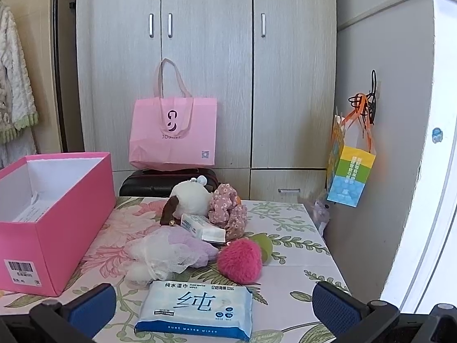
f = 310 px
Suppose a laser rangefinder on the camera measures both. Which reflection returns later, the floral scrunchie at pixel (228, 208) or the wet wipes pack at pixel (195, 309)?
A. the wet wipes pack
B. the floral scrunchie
B
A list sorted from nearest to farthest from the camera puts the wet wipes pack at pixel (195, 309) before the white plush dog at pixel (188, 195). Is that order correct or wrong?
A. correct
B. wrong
A
